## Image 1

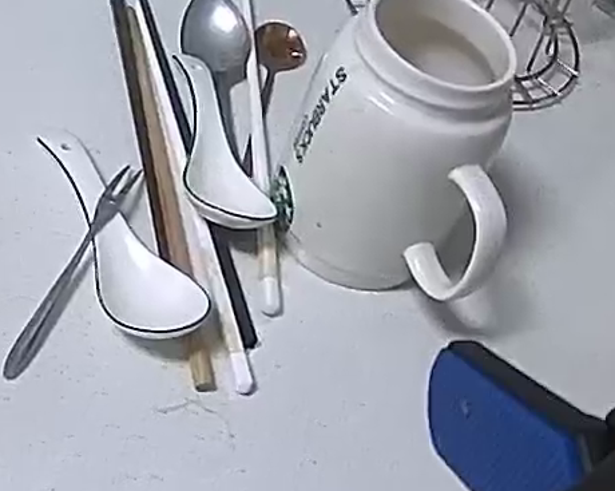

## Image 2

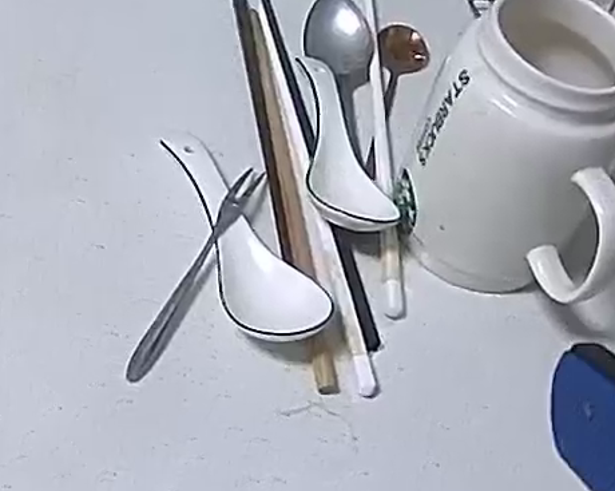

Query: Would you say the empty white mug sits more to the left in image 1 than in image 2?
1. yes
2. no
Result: 1.
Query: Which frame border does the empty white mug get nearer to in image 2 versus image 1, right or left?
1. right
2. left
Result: 1.
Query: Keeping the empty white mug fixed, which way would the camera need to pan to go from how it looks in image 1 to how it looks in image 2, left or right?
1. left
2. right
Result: 1.
